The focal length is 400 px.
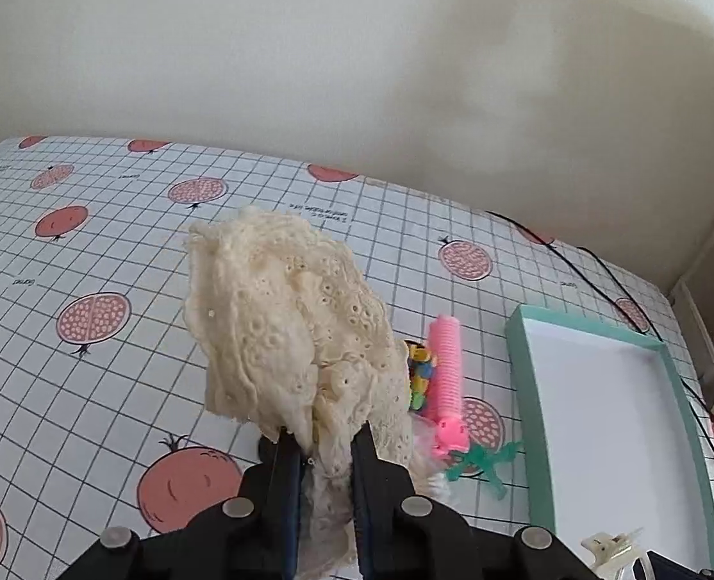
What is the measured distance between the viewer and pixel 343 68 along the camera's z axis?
49.6 cm

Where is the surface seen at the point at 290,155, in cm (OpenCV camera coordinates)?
(-10.3, -21.7, 59.8)

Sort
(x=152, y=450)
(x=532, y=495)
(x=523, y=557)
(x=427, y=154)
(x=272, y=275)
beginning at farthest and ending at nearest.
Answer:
(x=427, y=154)
(x=532, y=495)
(x=152, y=450)
(x=272, y=275)
(x=523, y=557)

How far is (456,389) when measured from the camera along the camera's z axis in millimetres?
263

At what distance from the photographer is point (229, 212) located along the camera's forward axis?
41.7 centimetres

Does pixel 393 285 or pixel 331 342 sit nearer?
pixel 331 342

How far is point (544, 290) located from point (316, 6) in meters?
0.470

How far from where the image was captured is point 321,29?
0.461 meters

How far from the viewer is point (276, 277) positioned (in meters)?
0.116

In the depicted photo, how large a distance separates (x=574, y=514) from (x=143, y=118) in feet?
2.630

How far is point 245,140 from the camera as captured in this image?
1.937ft

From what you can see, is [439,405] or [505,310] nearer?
[439,405]

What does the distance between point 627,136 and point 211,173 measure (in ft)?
1.959

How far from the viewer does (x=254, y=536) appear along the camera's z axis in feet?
0.220

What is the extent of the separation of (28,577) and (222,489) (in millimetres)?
156

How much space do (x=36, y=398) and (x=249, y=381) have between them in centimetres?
24.9

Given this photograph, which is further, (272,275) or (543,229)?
(543,229)

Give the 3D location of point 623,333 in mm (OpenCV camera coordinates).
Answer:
(297, 39, 361)

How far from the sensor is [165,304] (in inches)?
12.19

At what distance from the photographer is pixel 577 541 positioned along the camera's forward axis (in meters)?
0.218

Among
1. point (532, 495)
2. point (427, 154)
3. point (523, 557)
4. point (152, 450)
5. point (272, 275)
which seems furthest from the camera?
point (427, 154)

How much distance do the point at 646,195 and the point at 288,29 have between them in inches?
23.47

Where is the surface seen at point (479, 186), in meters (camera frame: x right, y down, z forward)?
(0.189, -0.161, 0.576)
